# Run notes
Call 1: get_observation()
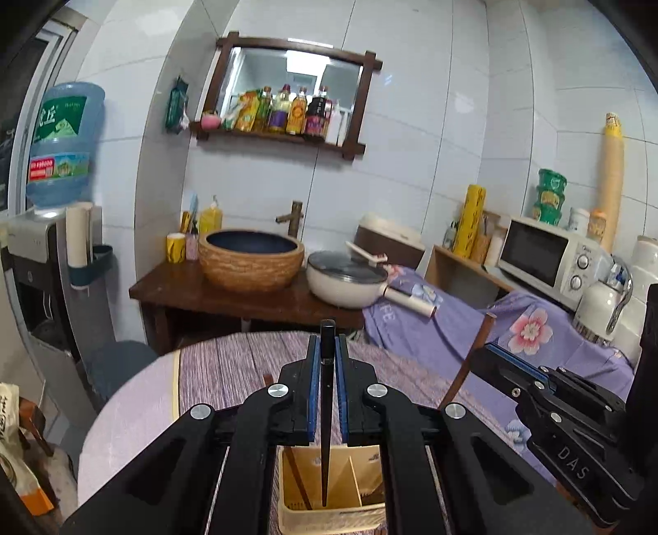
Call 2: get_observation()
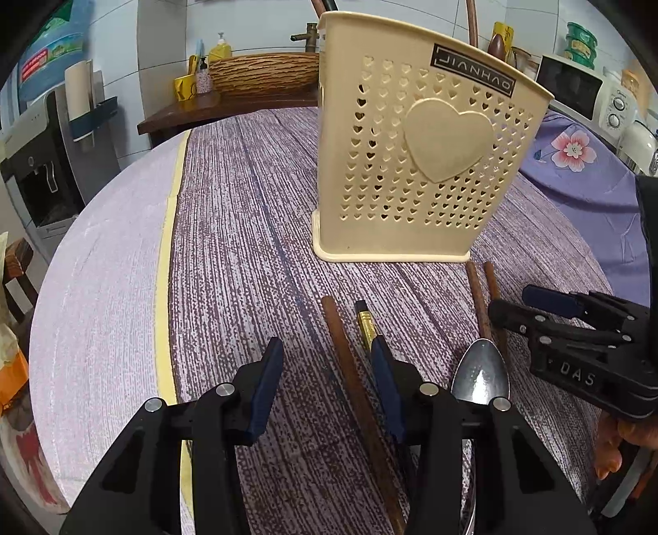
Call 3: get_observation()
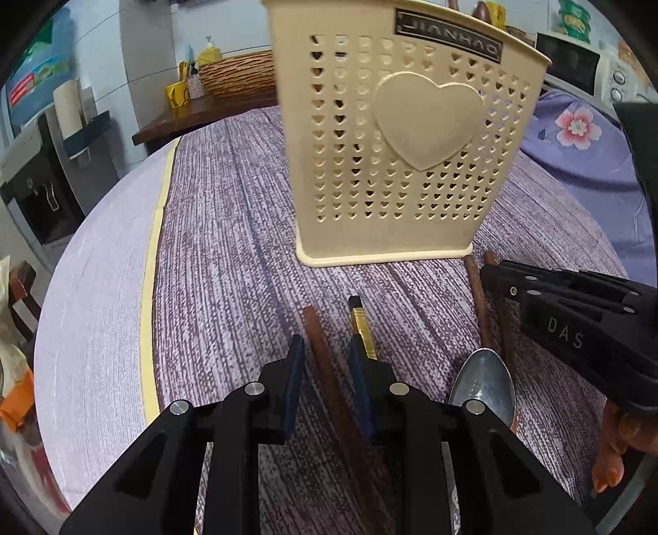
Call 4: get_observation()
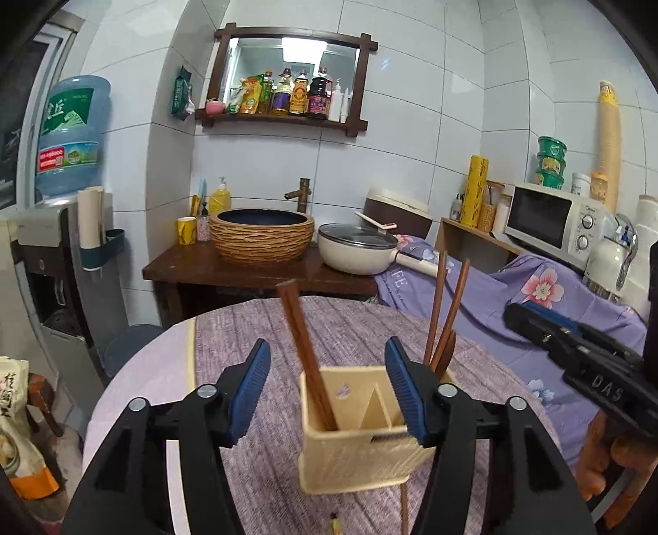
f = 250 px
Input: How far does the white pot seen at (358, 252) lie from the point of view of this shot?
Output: approximately 77.2 cm
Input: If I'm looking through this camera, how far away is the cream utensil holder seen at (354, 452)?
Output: approximately 16.3 cm
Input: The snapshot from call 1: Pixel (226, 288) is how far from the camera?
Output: approximately 76.3 cm
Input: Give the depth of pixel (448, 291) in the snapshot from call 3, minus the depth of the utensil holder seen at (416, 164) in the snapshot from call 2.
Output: 3.0 cm
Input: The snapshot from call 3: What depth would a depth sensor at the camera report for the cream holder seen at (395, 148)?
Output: approximately 10.3 cm
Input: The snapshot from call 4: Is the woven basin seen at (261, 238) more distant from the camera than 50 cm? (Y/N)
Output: Y
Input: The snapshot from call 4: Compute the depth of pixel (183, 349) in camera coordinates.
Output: approximately 38.6 cm
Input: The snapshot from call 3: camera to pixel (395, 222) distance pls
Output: approximately 14.3 cm
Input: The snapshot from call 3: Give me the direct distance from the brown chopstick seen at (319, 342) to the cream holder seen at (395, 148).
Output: approximately 10.4 cm
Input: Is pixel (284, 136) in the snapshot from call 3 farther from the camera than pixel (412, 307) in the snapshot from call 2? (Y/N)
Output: N
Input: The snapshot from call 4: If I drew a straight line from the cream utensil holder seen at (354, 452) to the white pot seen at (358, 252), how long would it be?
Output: approximately 65.0 cm
